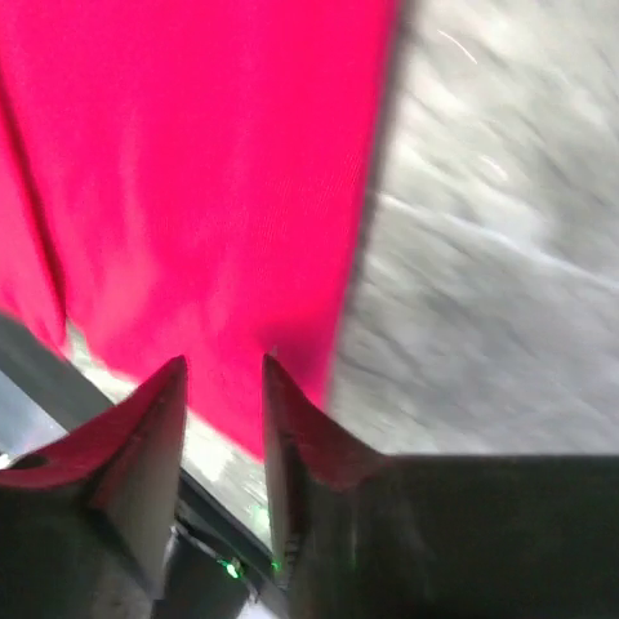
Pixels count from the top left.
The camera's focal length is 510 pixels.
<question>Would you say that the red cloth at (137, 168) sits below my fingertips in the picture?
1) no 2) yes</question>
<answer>1</answer>
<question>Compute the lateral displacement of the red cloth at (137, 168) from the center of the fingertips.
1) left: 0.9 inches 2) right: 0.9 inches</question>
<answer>1</answer>
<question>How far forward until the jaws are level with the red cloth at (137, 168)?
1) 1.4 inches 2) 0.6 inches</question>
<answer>1</answer>
